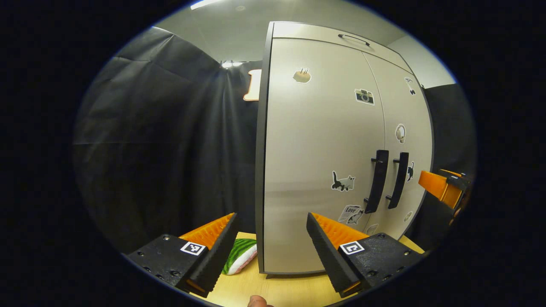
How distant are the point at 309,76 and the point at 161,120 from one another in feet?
2.105

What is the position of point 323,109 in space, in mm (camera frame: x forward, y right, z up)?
(232, 97, 98)

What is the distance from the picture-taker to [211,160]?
2.920 ft

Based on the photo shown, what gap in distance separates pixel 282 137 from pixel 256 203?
152 mm

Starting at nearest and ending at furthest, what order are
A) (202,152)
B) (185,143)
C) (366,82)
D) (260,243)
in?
1. (366,82)
2. (260,243)
3. (185,143)
4. (202,152)

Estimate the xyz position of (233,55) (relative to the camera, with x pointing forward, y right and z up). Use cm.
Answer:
(92.7, -37.9, 109.3)

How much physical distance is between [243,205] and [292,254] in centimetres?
73.8

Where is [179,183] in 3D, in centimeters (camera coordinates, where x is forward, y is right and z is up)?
(61.7, -51.6, -18.0)

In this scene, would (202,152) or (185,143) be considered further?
(202,152)

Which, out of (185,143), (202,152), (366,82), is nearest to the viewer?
(366,82)

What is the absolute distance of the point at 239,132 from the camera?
3.132ft

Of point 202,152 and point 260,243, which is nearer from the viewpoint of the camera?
point 260,243

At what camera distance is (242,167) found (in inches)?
37.39

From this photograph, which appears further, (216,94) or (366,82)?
(216,94)

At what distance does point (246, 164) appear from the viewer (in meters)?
0.956

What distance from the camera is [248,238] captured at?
2.276 feet

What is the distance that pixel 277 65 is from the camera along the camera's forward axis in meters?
0.232

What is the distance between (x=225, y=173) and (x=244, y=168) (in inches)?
5.68

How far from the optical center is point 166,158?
1.737ft

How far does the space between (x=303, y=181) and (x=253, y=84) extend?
100.9 centimetres

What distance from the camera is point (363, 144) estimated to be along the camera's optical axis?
0.228 m

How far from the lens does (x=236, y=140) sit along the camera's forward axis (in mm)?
948

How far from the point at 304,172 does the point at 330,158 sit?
56 millimetres
